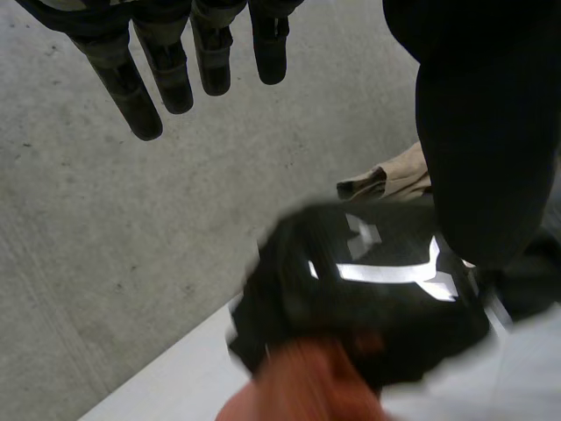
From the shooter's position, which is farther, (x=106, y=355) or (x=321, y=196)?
(x=321, y=196)

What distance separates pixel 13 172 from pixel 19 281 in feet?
0.549

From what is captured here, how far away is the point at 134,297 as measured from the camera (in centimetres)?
62.5

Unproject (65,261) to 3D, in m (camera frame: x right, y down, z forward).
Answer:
(-0.353, 0.079, 0.558)

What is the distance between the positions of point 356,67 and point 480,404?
1.232 m

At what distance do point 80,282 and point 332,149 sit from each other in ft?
2.636

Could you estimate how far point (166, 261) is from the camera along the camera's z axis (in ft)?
2.220

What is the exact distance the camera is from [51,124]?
1.876ft

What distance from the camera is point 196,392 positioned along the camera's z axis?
46.9 cm

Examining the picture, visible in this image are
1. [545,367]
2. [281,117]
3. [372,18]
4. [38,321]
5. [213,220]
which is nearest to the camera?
[545,367]

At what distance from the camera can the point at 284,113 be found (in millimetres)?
973

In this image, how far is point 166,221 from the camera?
0.688 m

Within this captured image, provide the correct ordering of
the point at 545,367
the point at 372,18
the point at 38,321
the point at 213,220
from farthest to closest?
the point at 372,18 → the point at 213,220 → the point at 38,321 → the point at 545,367

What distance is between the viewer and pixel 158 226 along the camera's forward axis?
67.5 centimetres

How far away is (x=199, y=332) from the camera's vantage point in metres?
0.661

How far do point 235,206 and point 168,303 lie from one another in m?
0.264

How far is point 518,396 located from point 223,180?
0.654 m

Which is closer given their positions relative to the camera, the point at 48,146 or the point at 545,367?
the point at 545,367

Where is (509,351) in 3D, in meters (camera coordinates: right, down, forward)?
(0.219, 0.132, 0.327)

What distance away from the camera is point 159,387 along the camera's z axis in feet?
1.730

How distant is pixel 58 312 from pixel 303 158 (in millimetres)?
700

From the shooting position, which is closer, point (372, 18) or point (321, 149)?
point (321, 149)

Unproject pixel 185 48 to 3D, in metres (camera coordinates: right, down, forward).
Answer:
(-0.217, -0.372, 0.772)
